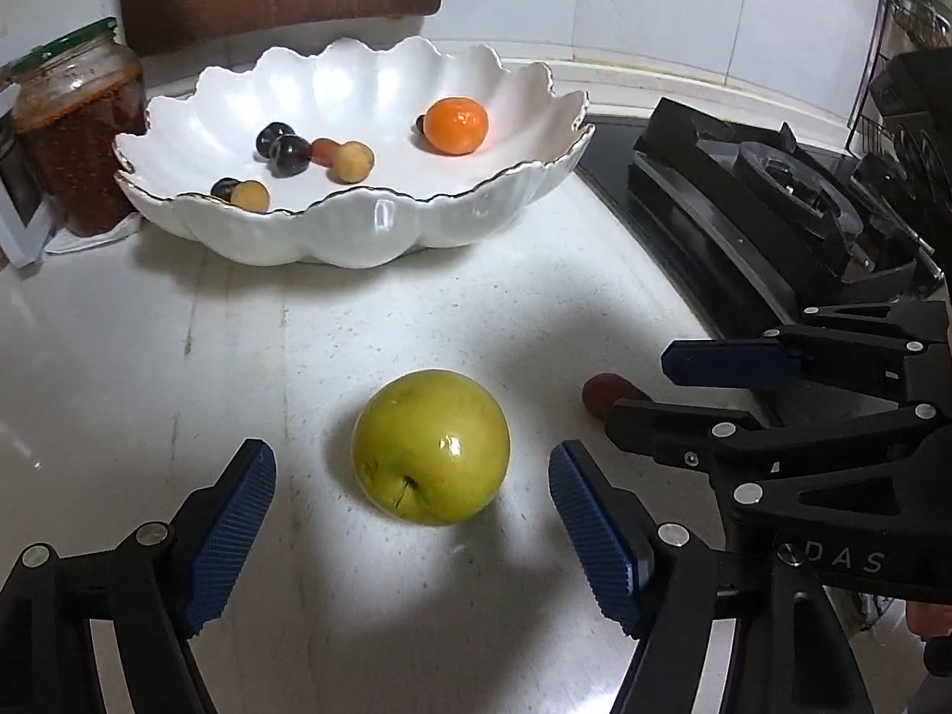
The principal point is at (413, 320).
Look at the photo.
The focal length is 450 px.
**Question:** Relative to the camera, what is the 3D location of the orange mandarin? Give three values in millimetres along the axes x forward, y left, z up.
**Answer:** (274, -30, 135)

**Question:** Express the location of the green apple relative to the camera as a 3D vector in millimetres, with the axes being x forward, y left, z up.
**Answer:** (116, -5, -32)

